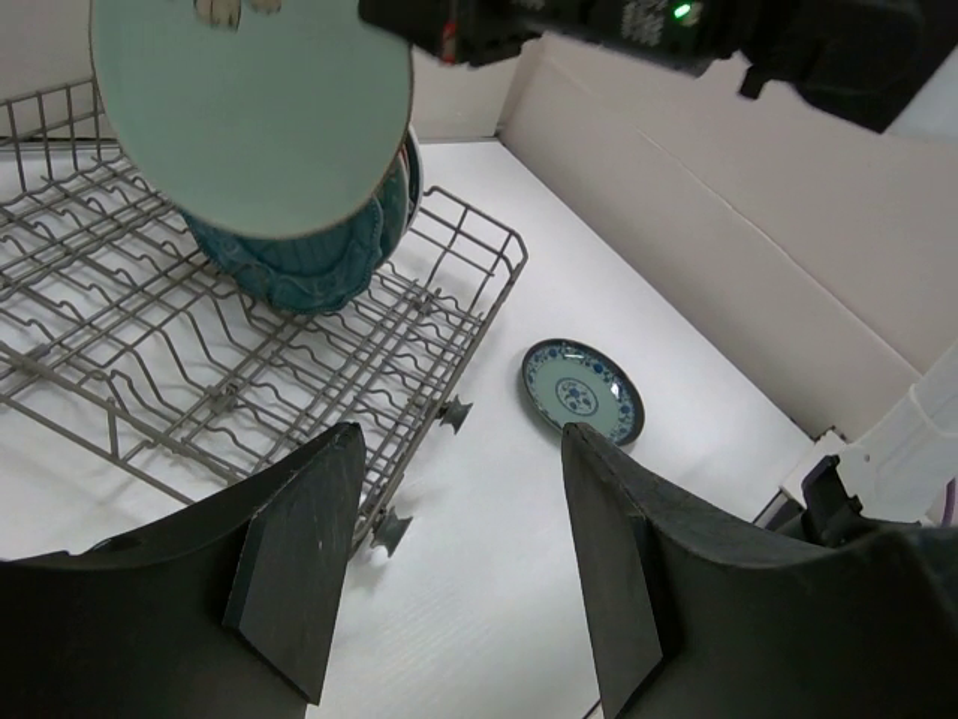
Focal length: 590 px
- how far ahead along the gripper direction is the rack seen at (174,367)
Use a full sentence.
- Counting only the direction the gripper points, the rack seen at (174,367) is ahead of the jaw tips by 22.1 centimetres.
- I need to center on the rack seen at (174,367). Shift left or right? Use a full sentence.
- To bring the tool in line with the rack seen at (174,367), nudge it left.
